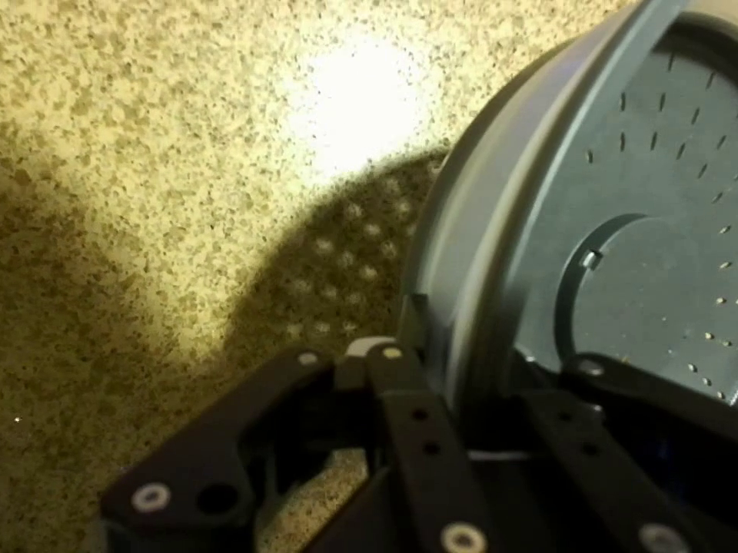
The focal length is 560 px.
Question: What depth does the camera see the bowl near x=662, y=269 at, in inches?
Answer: About 8 inches

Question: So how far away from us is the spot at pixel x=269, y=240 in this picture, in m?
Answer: About 0.32 metres

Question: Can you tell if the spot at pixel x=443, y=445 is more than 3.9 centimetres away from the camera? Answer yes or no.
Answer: Yes

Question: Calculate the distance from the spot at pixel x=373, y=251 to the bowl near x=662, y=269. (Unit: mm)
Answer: About 162 millimetres

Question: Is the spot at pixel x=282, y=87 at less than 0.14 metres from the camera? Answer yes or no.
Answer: No

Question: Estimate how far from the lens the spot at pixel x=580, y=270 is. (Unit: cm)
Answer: About 19 centimetres

